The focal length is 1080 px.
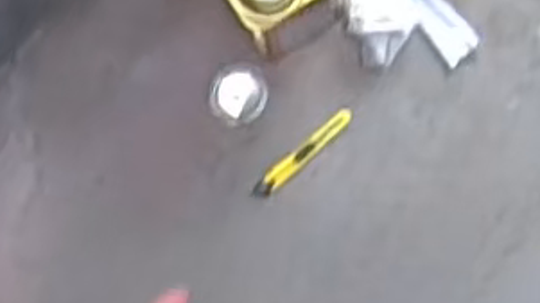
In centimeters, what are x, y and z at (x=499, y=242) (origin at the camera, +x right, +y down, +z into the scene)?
(23.2, 9.2, 108.6)

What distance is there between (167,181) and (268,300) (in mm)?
157

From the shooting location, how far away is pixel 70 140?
1.104 meters

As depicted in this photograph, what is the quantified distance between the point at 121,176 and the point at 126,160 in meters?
0.017

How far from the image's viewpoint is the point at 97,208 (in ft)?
3.633

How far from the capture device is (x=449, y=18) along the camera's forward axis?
42.22 inches

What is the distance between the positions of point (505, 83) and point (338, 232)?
0.739ft

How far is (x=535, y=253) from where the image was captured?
1089mm

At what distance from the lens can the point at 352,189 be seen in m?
1.087

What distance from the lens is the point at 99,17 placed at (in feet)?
3.578

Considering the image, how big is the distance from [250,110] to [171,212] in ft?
0.431

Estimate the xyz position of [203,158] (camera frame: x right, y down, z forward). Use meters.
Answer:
(-0.067, 0.007, 1.103)

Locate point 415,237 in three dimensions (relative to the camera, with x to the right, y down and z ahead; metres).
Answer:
(0.146, 0.086, 1.085)

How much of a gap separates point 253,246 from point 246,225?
2.3 cm

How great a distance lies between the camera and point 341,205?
1.088m

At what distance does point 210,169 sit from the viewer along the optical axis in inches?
43.45

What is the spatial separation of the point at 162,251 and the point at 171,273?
0.024 meters

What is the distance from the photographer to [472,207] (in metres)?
1.084
